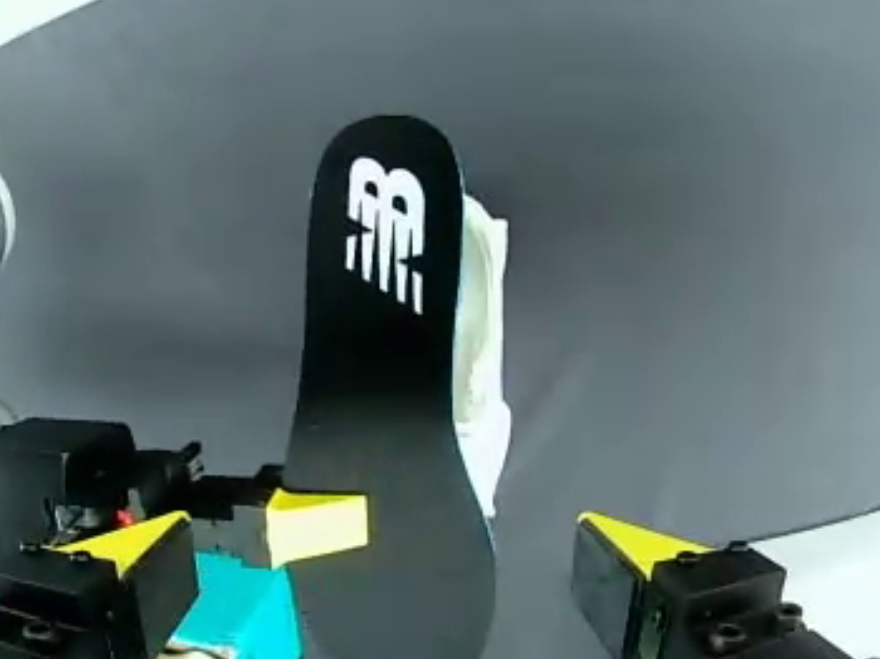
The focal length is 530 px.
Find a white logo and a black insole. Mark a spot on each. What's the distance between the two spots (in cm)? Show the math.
White logo: pixel (383, 197), depth ≈ 19.7 cm
Black insole: pixel (401, 609), depth ≈ 20.2 cm
Difference across the image ≈ 16.9 cm
Depth difference = 20.2 - 19.7 = 0.5 cm
Distance = √(difference across the image² + depth difference²) = √(16.9² + 0.5²) = 16.9 cm
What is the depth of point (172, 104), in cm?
49.9
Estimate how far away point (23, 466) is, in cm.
17.5
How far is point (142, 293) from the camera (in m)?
0.52
